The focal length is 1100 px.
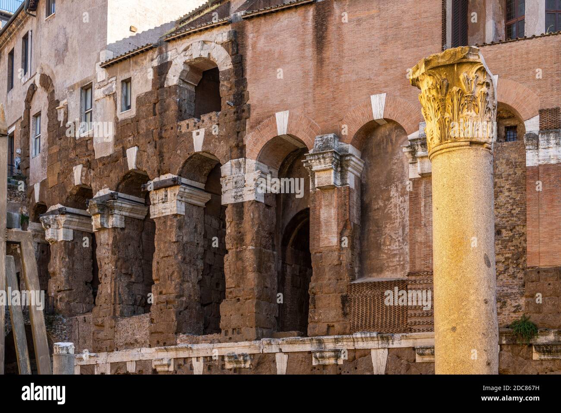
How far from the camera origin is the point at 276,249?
24703 mm

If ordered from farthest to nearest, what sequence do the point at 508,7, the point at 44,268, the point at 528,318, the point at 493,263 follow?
the point at 44,268 → the point at 508,7 → the point at 528,318 → the point at 493,263

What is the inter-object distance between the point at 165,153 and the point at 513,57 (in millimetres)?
8774

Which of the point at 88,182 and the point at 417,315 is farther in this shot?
the point at 88,182

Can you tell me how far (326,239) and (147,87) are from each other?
6.71m

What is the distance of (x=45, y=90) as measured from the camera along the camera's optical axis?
30172 mm

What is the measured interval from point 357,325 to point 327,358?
888 mm

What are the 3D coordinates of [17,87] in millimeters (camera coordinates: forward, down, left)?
(32344, -3522, 7764)

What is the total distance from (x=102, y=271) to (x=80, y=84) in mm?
5172

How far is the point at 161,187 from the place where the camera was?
25469 mm

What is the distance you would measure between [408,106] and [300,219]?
4.60 meters

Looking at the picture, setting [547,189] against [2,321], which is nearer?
[2,321]

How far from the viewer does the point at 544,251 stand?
65.3ft

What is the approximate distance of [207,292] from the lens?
25.4m

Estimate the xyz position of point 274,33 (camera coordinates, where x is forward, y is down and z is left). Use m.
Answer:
(24.05, -3.79, 0.14)

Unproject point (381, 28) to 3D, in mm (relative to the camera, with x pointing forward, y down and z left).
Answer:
(22438, -3636, -2063)

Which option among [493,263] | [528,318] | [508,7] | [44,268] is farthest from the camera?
[44,268]

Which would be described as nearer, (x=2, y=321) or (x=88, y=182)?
(x=2, y=321)

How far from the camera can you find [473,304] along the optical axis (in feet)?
38.5

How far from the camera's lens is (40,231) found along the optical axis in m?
30.1

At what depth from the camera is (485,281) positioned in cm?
1184

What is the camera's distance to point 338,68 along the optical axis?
75.3 feet

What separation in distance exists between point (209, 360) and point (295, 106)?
5765mm
